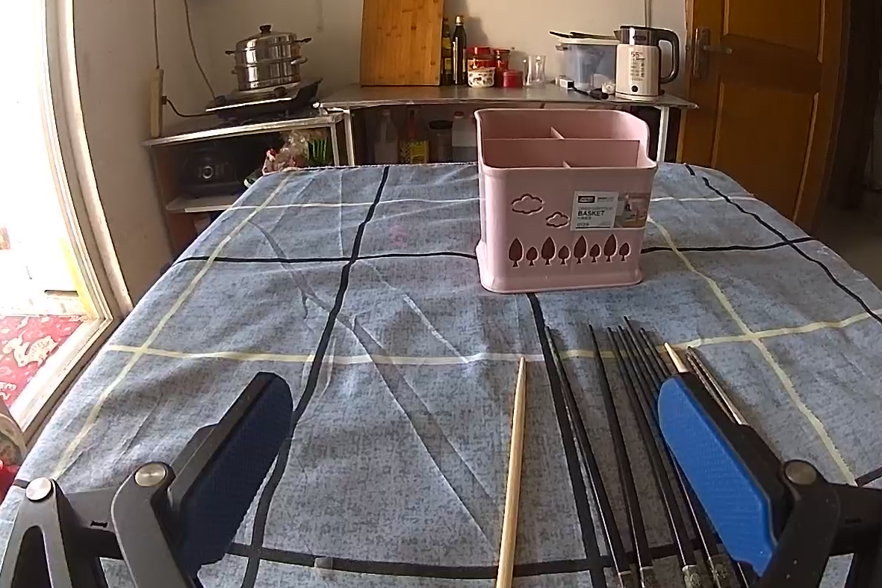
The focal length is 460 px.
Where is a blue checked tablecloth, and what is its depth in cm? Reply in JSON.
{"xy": [333, 305], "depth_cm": 36.5}
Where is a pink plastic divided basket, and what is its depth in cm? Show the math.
Position in the image: (564, 208)
Opposite edges: (480, 201), (650, 202)
Apparent size = √((650 − 480)² + (202 − 201)²) = 170 px
Physical size ≈ 14.3 cm
Depth = focal length × physical size ÷ apparent size = 460 × 14.3 ÷ 170 = 38.7 cm
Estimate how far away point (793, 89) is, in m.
1.401
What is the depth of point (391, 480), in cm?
21.9
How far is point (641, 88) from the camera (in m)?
1.310
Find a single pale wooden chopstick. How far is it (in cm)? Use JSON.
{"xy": [510, 500], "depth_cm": 20.5}
